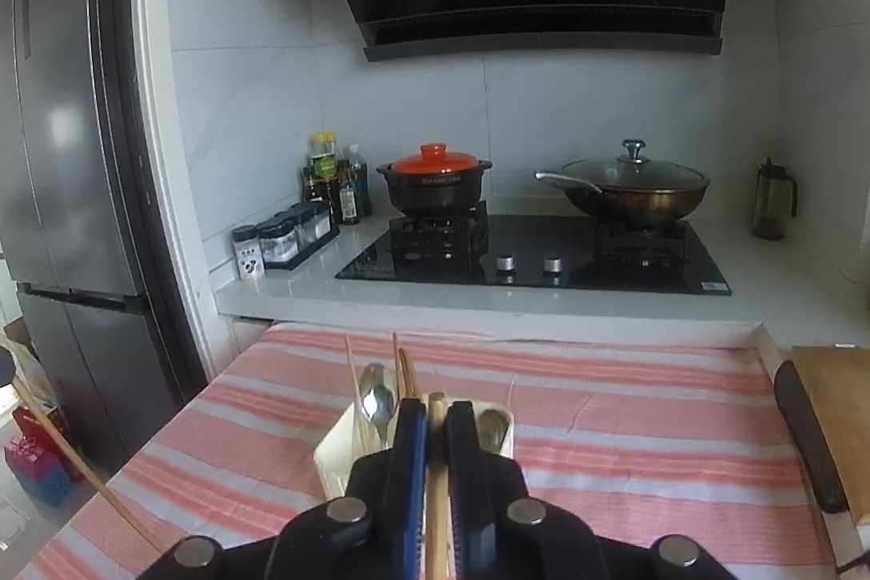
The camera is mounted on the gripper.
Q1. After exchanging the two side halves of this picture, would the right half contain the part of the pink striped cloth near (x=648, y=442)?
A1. no

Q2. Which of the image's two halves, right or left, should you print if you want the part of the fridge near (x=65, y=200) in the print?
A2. left

